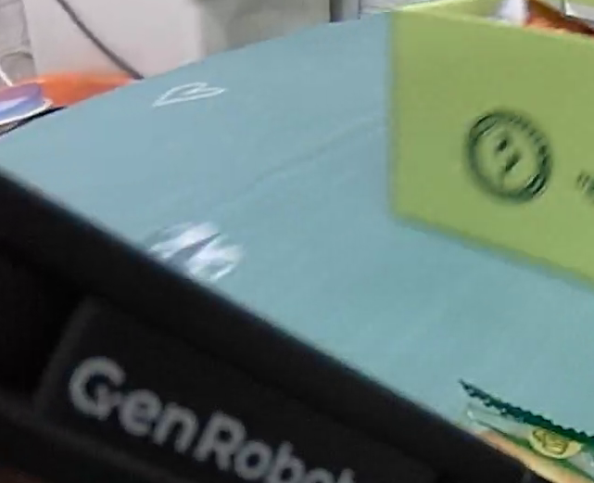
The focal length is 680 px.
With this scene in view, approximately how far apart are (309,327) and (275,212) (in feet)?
0.288

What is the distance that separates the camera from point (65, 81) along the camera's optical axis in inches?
32.67

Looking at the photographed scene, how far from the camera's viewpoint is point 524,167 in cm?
24.2

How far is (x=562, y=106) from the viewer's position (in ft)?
0.728

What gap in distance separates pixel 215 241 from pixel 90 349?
0.247 meters

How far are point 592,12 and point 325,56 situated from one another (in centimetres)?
25.1

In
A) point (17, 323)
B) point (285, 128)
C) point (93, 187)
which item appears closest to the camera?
point (17, 323)

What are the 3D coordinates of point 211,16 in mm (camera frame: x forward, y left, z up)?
(719, 96, 246)

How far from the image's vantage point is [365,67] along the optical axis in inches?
20.39

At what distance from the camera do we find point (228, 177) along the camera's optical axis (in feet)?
1.140

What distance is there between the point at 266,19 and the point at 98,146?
0.422 metres

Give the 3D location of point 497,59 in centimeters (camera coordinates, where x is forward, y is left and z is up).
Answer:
(23.3, -6.8, 6.6)

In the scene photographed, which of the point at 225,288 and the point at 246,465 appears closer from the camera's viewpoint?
the point at 246,465

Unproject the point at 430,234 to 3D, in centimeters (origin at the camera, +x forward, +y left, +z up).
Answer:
(28.1, -5.5, 0.4)

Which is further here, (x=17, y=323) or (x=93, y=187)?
(x=93, y=187)

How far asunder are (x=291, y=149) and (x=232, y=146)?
35 millimetres

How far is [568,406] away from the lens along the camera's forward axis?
0.187 m

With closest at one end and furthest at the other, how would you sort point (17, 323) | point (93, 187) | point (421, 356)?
point (17, 323) < point (421, 356) < point (93, 187)

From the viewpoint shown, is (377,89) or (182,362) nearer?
(182,362)

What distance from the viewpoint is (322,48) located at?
0.575m

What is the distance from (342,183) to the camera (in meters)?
0.332

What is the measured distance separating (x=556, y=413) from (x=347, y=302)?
3.35 inches

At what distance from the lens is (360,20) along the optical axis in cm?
67.6
